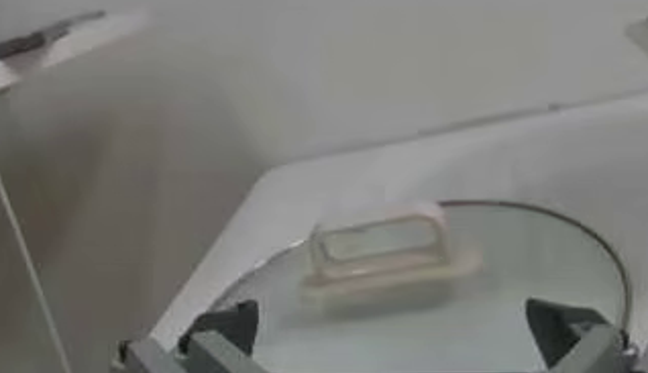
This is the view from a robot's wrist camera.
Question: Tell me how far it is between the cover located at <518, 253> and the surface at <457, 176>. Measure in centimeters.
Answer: 16.9 cm or so.

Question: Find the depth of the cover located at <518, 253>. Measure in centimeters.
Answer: Its depth is about 45.3 cm.

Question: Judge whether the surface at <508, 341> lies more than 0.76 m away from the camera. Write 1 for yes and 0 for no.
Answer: 0

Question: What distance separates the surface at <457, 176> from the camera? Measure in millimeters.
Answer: I'd estimate 612 mm.

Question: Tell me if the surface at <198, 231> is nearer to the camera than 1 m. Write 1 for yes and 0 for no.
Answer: 1

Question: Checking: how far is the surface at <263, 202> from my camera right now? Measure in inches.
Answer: It's roughly 26.8 in from the lens.

